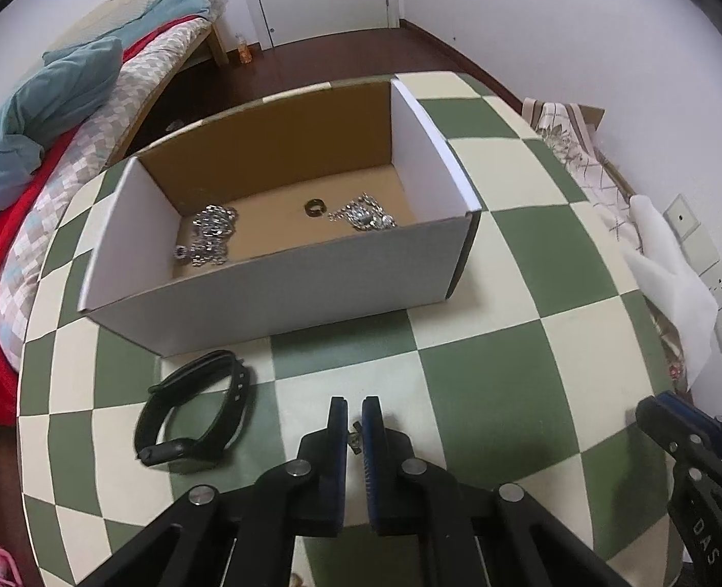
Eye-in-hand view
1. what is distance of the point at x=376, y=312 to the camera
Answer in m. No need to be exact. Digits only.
0.16
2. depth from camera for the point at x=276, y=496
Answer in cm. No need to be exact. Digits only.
6
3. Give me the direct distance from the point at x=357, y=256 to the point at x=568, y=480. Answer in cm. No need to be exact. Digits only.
16
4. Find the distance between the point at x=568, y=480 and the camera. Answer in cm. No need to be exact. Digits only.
12
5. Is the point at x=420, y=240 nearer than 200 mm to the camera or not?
yes
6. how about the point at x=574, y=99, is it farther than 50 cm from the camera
yes
